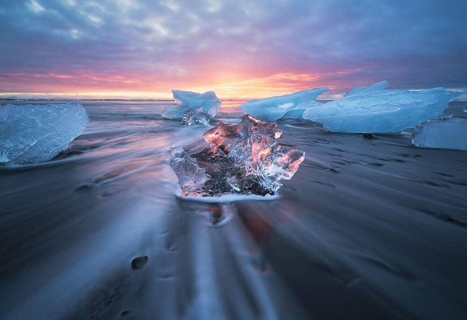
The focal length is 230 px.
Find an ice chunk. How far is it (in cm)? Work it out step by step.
Position in the image: (380, 109)
Endpoints: (303, 116), (458, 94)
Size in pixels = sqrt((458 - 303)^2 + (116 - 94)^2) = 157 px
Real size: about 210.0 cm
Depth = focal length * real size / size in pixels = 230 * 210.0 / 157 = 307.6 cm
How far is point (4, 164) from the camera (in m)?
1.832
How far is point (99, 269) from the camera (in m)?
1.026
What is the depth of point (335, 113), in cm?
323.7
